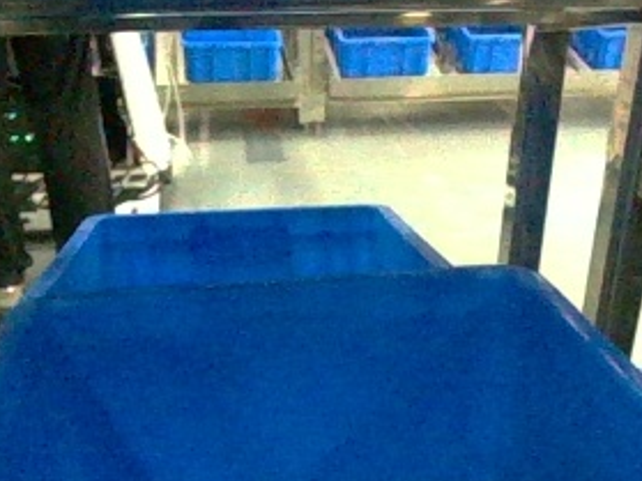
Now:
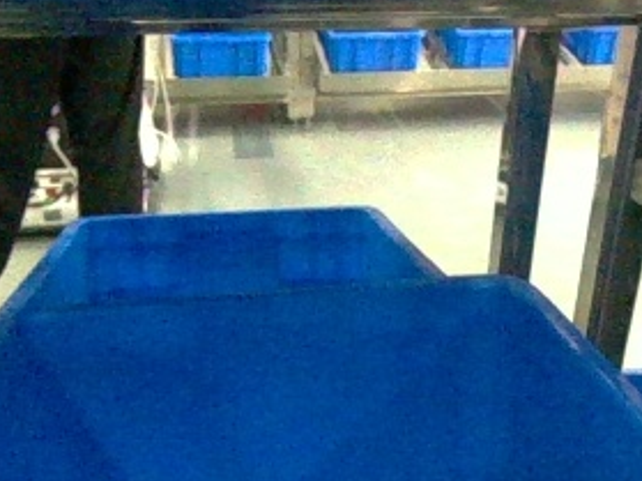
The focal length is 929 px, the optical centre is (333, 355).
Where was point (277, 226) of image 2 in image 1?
[290, 224]
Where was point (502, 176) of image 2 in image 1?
[511, 179]
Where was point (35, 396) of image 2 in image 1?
[56, 382]
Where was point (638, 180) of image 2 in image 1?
out of view
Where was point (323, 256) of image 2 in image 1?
[334, 253]
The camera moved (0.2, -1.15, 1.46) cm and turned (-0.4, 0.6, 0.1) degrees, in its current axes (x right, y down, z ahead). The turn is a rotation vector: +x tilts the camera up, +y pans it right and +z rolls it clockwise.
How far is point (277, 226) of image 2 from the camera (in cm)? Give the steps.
Same point in image 1: (290, 224)
Lens distortion: small
Without the rotation = (290, 224) rotated by (0.4, -0.6, -0.1) degrees = (280, 217)
Disparity in y = 217 − 226 = -9 px, too small to triangulate
Estimated depth ≈ 103.4 cm
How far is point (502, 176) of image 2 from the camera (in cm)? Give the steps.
Same point in image 1: (511, 179)
Lens distortion: small
Without the rotation = (511, 179) rotated by (0.4, -0.6, -0.1) degrees = (501, 172)
Disparity in y = 172 − 176 = -4 px, too small to triangulate
Estimated depth ≈ 101.5 cm
